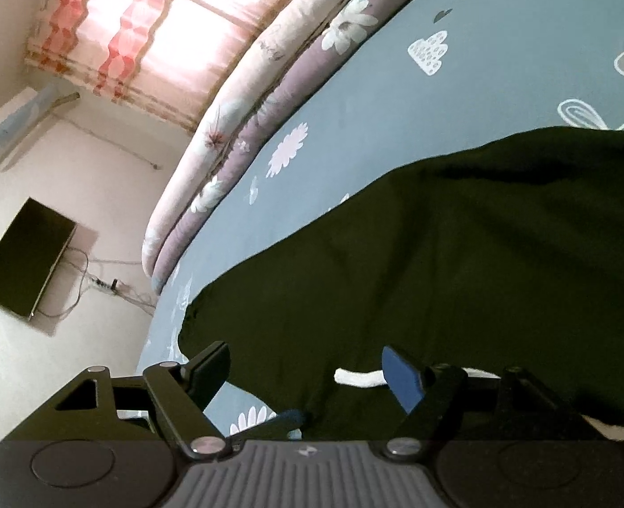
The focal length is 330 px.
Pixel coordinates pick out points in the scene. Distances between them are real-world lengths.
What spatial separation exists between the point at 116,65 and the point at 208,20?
2.863ft

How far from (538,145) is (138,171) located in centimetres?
274.9

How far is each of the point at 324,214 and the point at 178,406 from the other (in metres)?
0.357

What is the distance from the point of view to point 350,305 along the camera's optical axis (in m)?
0.298

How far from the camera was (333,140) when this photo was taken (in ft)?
1.704

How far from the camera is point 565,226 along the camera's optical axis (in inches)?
5.81

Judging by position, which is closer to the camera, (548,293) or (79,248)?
(548,293)

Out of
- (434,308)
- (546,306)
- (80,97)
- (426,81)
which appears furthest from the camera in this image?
(80,97)

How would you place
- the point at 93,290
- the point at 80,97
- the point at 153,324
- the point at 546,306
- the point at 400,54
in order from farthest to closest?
the point at 80,97 > the point at 93,290 > the point at 153,324 > the point at 400,54 > the point at 546,306

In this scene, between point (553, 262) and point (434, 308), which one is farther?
point (434, 308)

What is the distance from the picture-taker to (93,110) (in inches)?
89.19

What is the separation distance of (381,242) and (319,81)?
626 mm

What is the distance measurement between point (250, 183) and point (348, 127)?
43.1 cm

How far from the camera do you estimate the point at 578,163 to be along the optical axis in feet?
0.465

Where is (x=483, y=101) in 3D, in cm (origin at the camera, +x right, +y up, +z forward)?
(16.7, 15.2, 26.8)

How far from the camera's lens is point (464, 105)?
11.37 inches

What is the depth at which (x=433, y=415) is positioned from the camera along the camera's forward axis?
6.9 cm

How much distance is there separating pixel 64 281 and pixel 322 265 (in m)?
1.979

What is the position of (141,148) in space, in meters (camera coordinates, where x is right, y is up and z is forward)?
(-1.441, 0.912, 2.448)

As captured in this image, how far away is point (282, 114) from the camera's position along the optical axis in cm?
84.5

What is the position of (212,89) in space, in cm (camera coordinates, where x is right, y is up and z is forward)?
(-76.7, 128.4, 225.7)

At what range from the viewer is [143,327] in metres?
1.851

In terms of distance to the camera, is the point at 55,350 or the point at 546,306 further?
the point at 55,350
